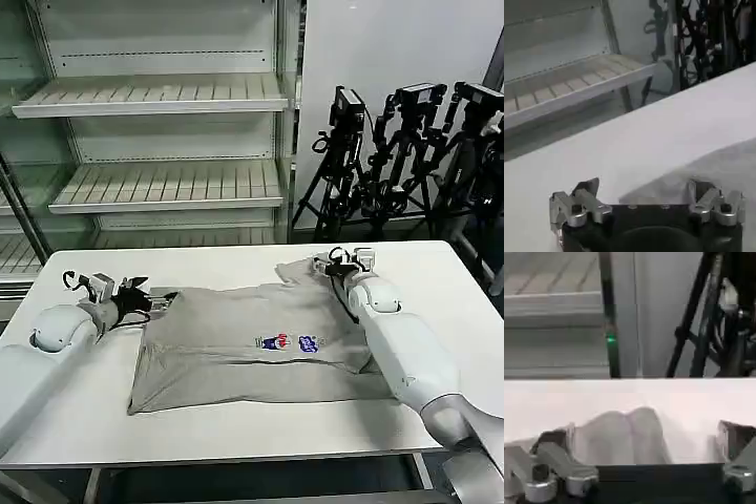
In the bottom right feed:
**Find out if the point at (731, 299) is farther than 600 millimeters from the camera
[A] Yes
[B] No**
A

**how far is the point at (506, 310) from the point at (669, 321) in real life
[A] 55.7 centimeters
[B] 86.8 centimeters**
A

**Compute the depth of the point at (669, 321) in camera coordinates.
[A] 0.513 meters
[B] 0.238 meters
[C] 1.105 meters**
C

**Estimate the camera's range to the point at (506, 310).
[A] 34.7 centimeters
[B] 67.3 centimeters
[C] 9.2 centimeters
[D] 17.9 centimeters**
B

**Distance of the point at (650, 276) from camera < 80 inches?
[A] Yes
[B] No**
A

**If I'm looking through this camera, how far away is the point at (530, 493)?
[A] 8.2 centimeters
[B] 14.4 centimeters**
B

